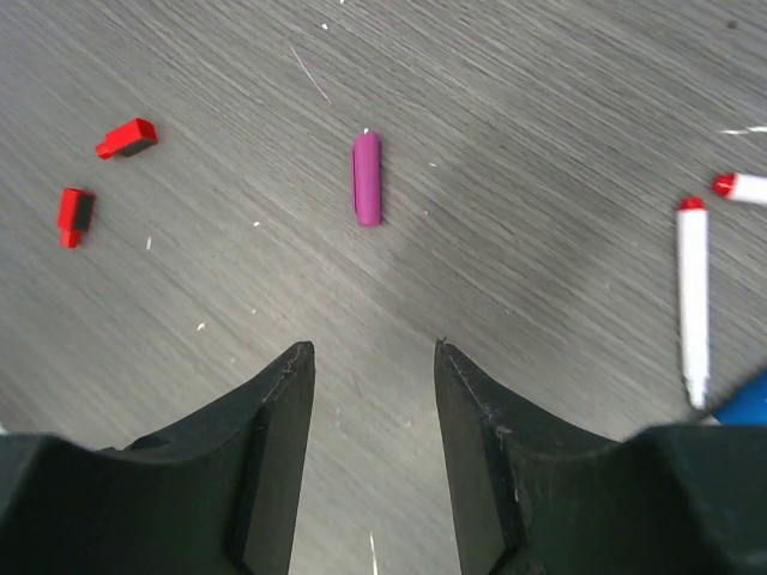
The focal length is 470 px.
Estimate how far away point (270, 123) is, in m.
0.237
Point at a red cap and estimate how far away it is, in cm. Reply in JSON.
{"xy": [723, 185], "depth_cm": 17.8}
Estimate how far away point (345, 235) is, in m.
0.230
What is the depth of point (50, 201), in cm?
28.1
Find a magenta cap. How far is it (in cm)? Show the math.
Pixel: (366, 149)
Edges: (364, 134), (367, 225)
Apparent span = sqrt((367 - 364)**2 + (225 - 134)**2) = 91 px
Actual span ~ 4.1 cm
Depth = focal length * actual span / apparent span = 470 * 4.1 / 91 = 21.2 cm
